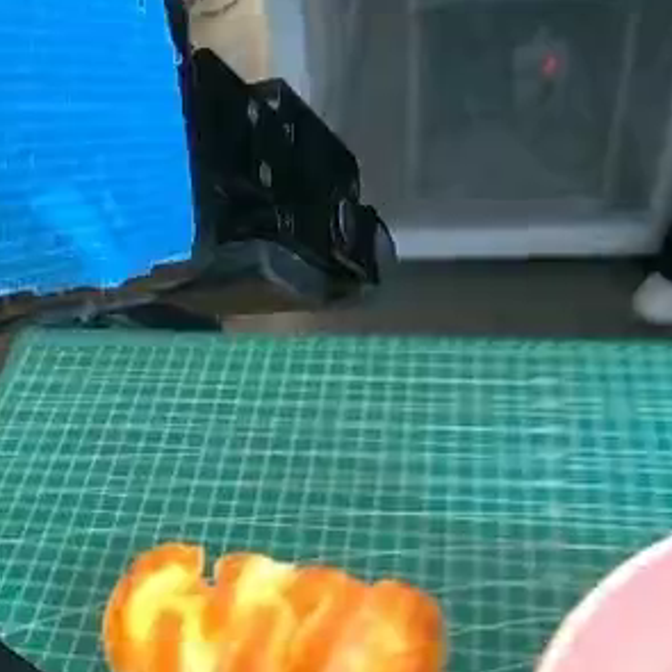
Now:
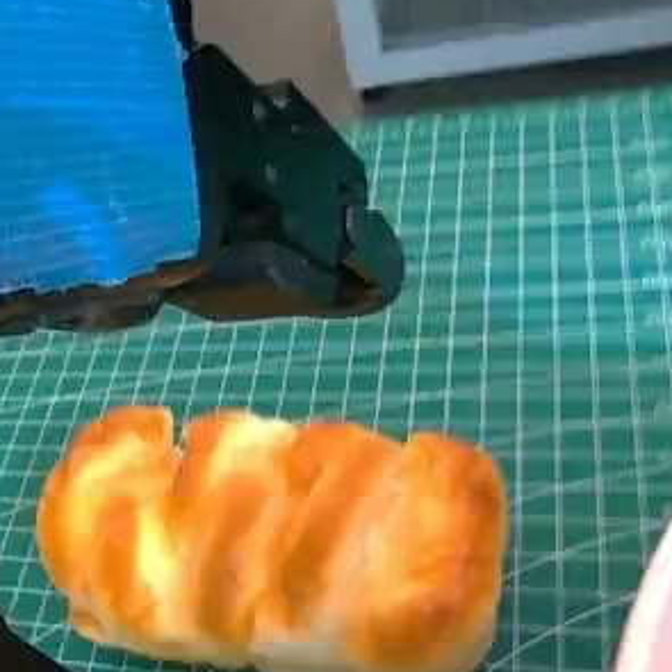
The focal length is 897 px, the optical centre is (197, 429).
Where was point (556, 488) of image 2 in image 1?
[475, 628]
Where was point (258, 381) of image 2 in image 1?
[254, 531]
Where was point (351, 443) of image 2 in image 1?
[337, 582]
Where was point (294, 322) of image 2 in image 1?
[283, 489]
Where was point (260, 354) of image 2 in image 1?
[256, 510]
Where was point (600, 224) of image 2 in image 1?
[506, 438]
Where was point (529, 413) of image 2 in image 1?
[455, 572]
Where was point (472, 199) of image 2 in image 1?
[418, 406]
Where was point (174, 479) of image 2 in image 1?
[209, 601]
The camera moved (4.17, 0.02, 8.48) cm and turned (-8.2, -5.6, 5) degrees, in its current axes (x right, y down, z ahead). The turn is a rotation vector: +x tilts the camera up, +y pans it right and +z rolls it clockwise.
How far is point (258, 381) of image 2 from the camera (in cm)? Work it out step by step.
Same point in image 1: (254, 531)
Lens distortion: small
Without the rotation = (254, 531) rotated by (8.2, 5.6, -5) degrees = (345, 393)
Disparity in x = 345 − 258 = 87 px
Pixels from centre = 345 − 197 = 148 px
Depth = (focal length × move right − pixels from centre × move ahead) ÷ disparity = (897 × 4.17 − 148 × 8.48) ÷ 87 = (3740.49 − 1255.04) ÷ 87 = 2485.45 ÷ 87 = 28.6 cm
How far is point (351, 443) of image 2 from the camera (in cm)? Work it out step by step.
Same point in image 1: (337, 582)
Lens distortion: small
Without the rotation = (337, 582) rotated by (8.2, 5.6, -5) degrees = (433, 437)
Disparity in x = 433 − 351 = 82 px
Pixels from centre = 433 − 197 = 236 px
Depth = (focal length × move right − pixels from centre × move ahead) ÷ disparity = (897 × 4.17 − 236 × 8.48) ÷ 82 = (3740.49 − 2001.28) ÷ 82 = 1739.21 ÷ 82 = 21.2 cm
